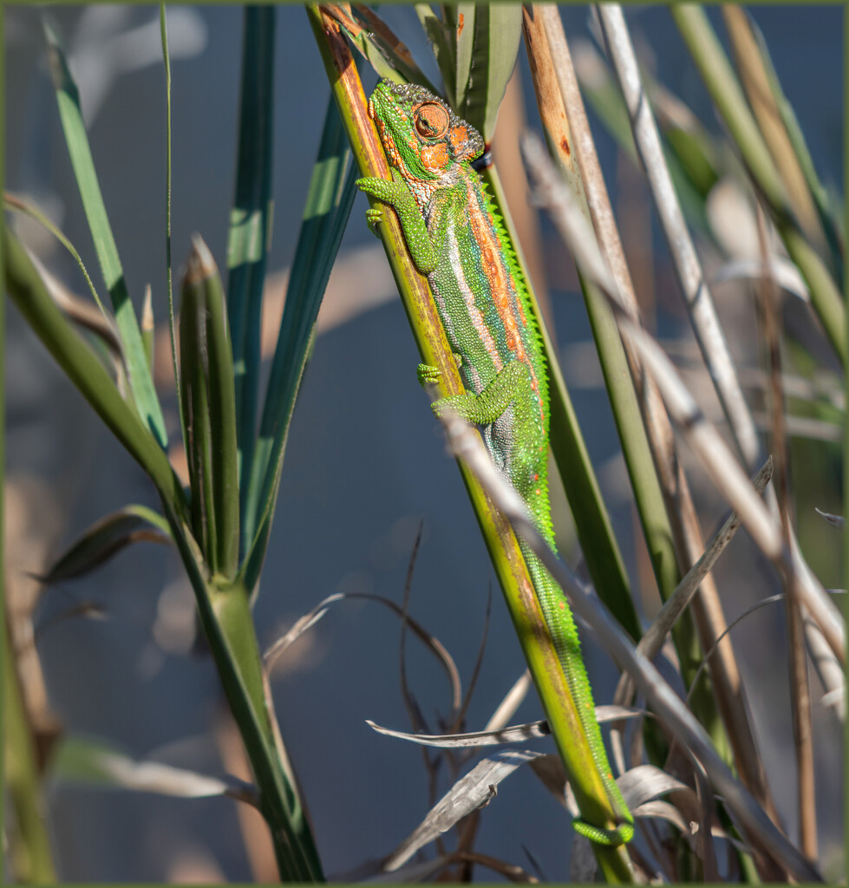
To fit around the broad green leaf located at (252, 219), the fingers should spread 0.3 inches.
The estimated depth of the broad green leaf located at (252, 219) from the camera is 6.7 inches.
